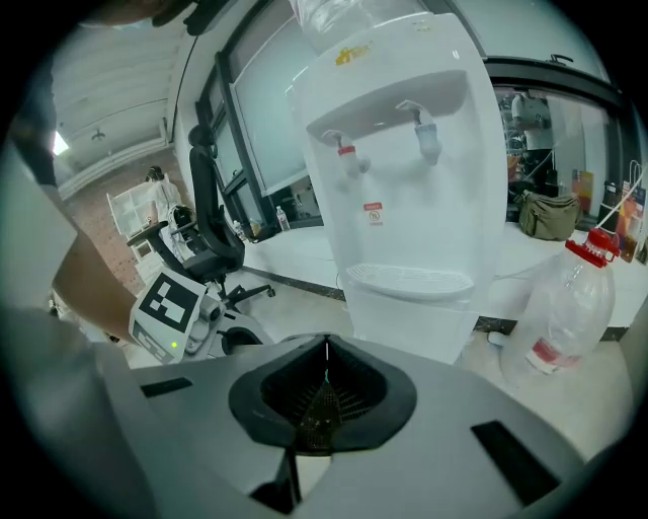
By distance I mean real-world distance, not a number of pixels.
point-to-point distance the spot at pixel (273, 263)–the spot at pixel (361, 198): 1103 mm.
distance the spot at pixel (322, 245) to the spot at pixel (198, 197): 704 mm.
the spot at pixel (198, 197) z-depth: 608 mm.
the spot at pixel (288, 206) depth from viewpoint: 1383 mm.
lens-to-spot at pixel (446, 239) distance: 204 mm.
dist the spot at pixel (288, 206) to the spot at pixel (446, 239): 1391 mm.
